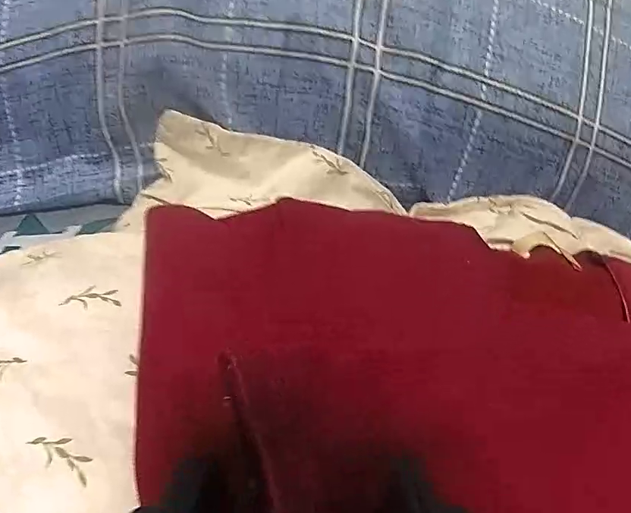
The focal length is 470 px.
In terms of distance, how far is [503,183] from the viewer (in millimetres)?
287

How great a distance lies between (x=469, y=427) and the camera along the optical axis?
0.129 metres

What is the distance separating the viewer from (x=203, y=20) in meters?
0.237

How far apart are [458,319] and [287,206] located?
0.299 ft

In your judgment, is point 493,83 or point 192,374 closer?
point 192,374

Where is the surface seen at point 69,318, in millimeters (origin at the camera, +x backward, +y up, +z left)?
(-174, -22, 102)

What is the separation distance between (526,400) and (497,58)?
0.210m

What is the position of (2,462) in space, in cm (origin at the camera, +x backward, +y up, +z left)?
(-11.8, -6.4, 10.5)

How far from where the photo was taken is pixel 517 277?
0.715 feet

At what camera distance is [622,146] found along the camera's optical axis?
27.4 centimetres

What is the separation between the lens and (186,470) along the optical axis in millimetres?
90

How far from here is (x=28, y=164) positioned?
0.878 feet

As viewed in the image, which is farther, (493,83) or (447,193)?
(447,193)

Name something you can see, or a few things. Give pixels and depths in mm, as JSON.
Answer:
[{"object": "dark red garment", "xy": [483, 388], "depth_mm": 144}, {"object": "large blue plaid pillow", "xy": [368, 39], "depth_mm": 248}]

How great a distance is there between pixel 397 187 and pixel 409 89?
0.063m

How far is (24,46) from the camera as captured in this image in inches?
9.08

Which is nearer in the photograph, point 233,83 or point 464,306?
point 464,306

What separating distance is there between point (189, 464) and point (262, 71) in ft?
0.718
